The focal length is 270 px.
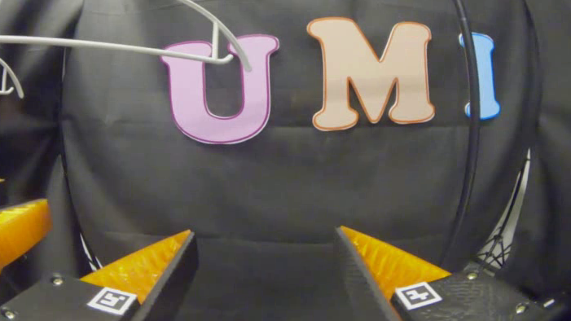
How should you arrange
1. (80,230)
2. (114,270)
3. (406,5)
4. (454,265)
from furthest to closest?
(454,265)
(80,230)
(406,5)
(114,270)

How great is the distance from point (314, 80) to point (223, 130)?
26.0 centimetres

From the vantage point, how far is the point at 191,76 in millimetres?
579

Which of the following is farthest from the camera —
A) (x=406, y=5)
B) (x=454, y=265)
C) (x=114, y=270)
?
(x=454, y=265)

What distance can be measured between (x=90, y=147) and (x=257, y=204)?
504 mm

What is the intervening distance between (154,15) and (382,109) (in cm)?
69.7

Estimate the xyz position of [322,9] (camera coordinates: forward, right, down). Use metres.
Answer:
(0.549, 0.103, -0.429)

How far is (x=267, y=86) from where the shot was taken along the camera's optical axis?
0.594 metres

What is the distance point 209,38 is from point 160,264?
62.8 cm

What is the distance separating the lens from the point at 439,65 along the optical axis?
575mm

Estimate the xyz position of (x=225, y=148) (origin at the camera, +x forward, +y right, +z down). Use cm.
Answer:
(62.3, -14.7, -3.1)

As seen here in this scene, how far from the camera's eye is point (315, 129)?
0.622m

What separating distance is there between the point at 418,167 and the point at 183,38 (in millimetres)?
743

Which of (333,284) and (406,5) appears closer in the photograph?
(406,5)

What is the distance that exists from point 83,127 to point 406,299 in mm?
803

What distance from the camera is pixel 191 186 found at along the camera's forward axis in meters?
0.633

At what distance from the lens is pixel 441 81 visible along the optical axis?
587mm

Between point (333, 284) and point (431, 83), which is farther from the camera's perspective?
point (333, 284)

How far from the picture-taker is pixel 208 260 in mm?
681

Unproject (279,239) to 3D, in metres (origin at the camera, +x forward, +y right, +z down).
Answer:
(0.674, -0.012, 0.243)

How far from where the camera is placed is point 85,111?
562 millimetres

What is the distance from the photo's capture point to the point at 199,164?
624 mm
